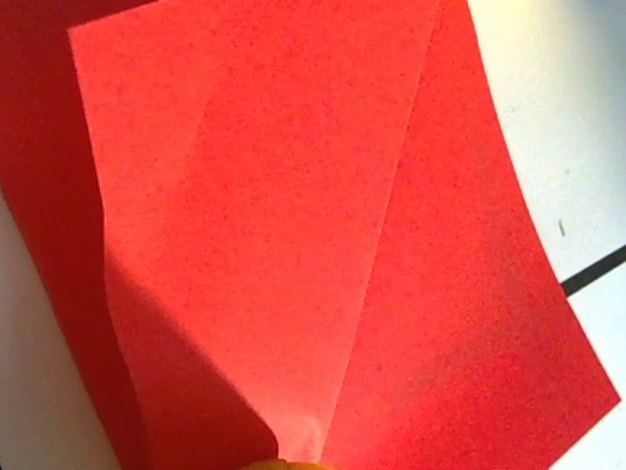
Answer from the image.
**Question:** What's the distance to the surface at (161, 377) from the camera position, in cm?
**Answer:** It's roughly 8.1 centimetres from the lens.

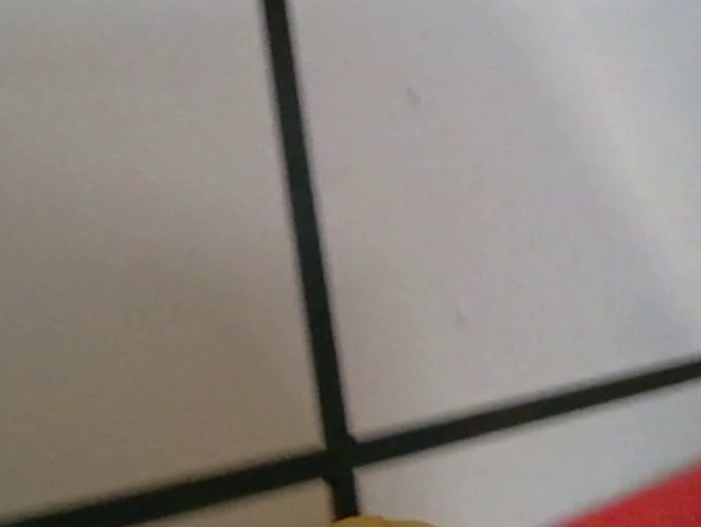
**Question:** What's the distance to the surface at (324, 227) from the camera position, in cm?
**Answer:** It's roughly 9.9 centimetres from the lens.

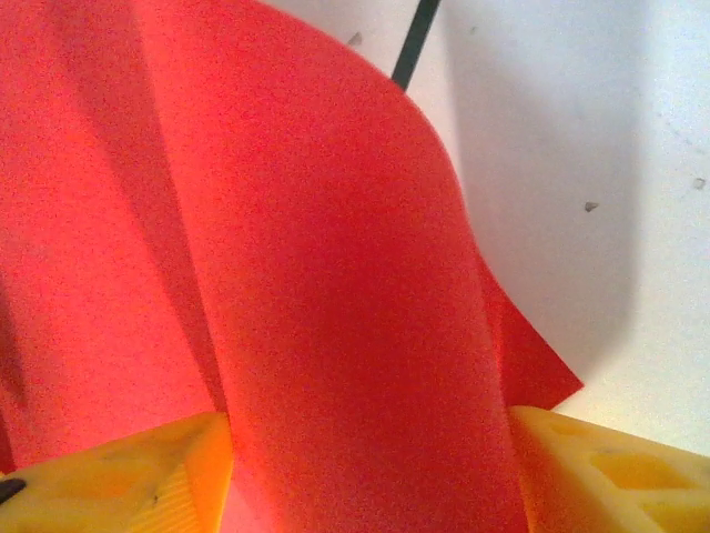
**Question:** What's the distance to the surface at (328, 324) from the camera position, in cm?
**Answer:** It's roughly 9.4 centimetres from the lens.

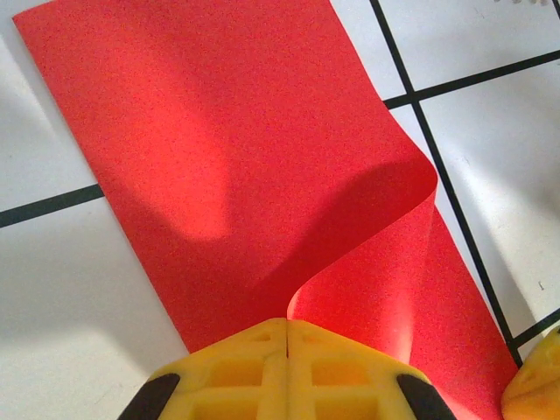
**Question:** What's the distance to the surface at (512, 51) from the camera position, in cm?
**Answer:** It's roughly 15.0 centimetres from the lens.

